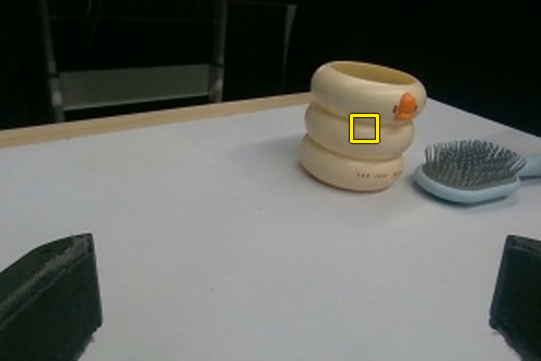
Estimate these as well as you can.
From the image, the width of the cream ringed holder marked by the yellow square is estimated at 9.5 cm.
